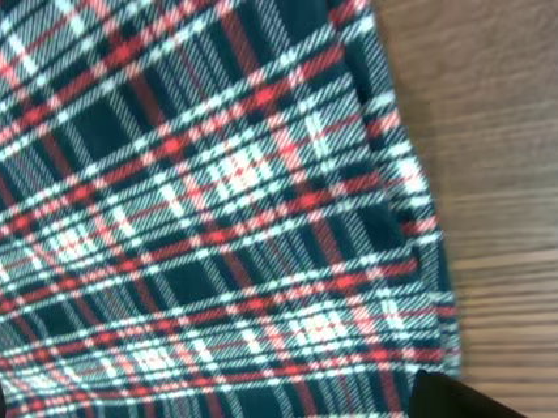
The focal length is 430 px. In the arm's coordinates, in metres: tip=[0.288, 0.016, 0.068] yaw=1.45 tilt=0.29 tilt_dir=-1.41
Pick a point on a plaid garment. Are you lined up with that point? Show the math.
Plaid garment: at (120, 214)
Spot straight below the gripper: (275, 230)
Gap right in the image ~ -0.066 m
Gap up in the image ~ -0.004 m
Image right, in the arm's axes = (cos(yaw), sin(yaw)) = (cos(1.45), sin(1.45)) = (0.121, 0.993)
Image up, in the arm's axes = (-sin(yaw), cos(yaw)) = (-0.993, 0.121)
Move = gap right * image right + gap up * image up = -0.066 * (0.121, 0.993) + (-0.004) * (-0.993, 0.121) = (-0.004, -0.066) m
New position = tip + move = (0.288, 0.016) + (-0.004, -0.066) = (0.284, -0.050) m
Length of the move = sqrt((-0.004)**2 + (-0.066)**2) = 0.066 m
Lined up (within 0.02 m)? 0.066 >= 0.02, so no
